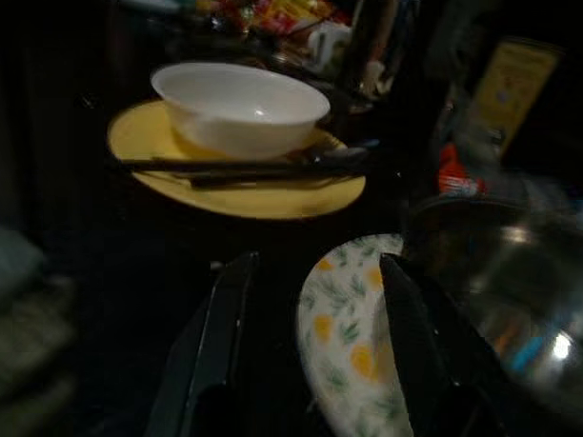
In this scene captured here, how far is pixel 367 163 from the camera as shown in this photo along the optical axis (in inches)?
13.15

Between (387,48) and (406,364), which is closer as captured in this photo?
(406,364)

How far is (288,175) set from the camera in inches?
11.96

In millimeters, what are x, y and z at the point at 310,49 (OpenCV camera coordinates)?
(32, -297, 672)

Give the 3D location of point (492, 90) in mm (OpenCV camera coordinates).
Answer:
(237, -150, 454)

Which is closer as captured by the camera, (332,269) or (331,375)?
(331,375)

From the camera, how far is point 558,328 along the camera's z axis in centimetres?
20.9

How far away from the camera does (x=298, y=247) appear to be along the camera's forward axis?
0.803ft

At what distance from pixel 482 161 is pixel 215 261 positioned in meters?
0.269

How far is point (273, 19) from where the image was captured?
69.8 centimetres

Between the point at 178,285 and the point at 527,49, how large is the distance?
0.456m

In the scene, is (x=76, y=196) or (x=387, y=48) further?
(x=387, y=48)

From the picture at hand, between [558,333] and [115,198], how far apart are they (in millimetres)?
266

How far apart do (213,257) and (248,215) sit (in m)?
0.036

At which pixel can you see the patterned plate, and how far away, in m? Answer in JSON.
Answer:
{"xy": [349, 343], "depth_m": 0.183}

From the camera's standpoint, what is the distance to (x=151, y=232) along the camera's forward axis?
22.7 centimetres

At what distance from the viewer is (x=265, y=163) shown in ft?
0.982

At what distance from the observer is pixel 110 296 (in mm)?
185
